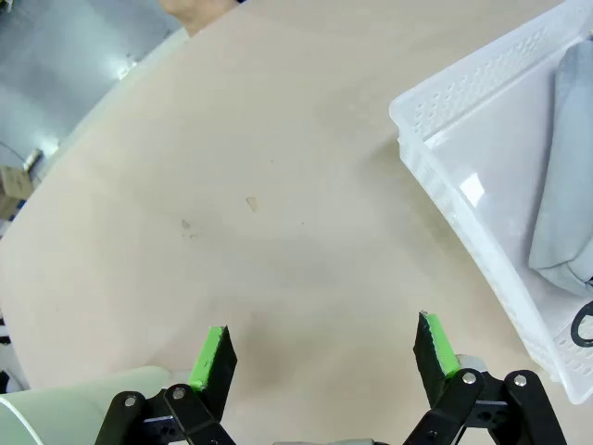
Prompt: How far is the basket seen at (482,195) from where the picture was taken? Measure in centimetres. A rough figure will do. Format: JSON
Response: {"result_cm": 23}

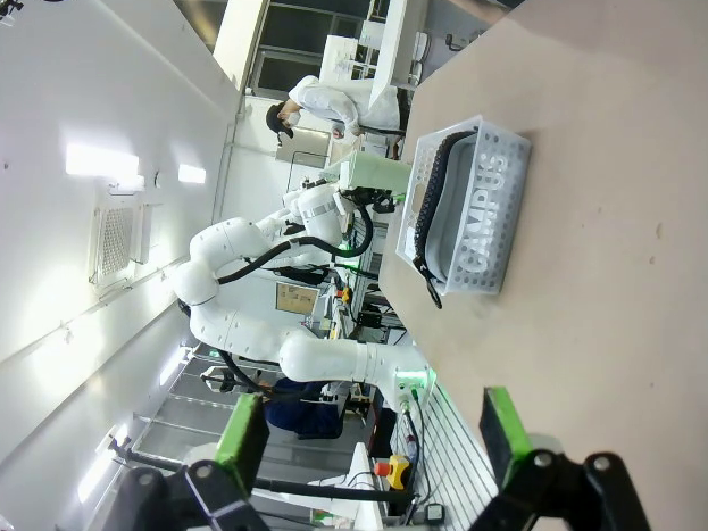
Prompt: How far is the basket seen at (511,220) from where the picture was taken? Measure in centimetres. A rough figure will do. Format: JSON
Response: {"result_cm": 47}

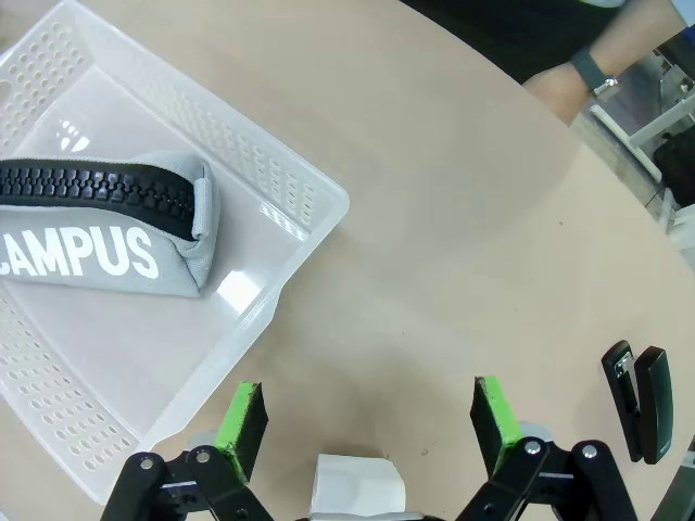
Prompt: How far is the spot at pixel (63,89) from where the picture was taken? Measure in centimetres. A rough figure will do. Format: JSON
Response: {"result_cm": 26}

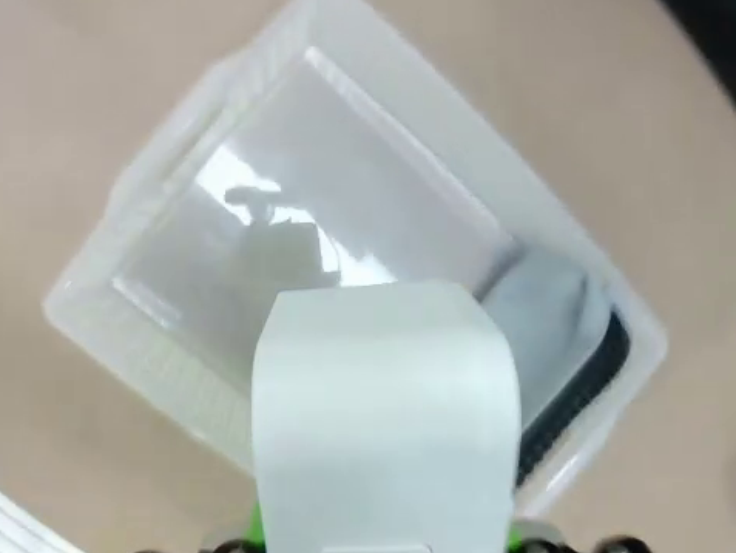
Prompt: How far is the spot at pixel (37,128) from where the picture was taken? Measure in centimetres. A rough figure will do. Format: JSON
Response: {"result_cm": 29}

